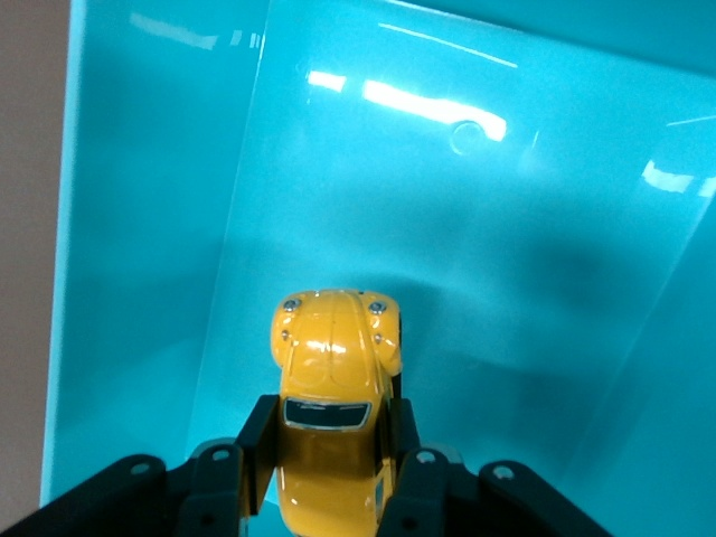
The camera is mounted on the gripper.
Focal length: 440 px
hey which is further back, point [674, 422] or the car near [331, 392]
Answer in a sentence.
Point [674, 422] is further.

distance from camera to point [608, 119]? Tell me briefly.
Roughly 193 mm from the viewpoint.

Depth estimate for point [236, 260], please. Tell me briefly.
Approximately 250 mm.

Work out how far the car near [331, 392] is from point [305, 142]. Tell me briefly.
About 137 mm, straight-line.

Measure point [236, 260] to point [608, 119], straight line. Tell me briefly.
roughly 201 mm

